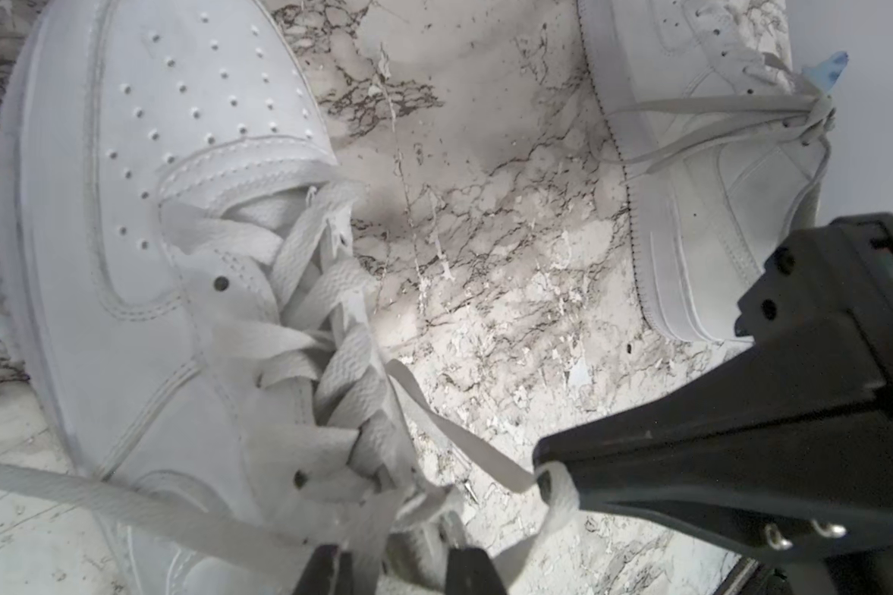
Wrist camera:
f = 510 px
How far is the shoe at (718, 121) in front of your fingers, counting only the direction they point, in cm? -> 24.9
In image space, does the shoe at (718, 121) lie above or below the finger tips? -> above
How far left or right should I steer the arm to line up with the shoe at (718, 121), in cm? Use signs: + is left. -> -19.1
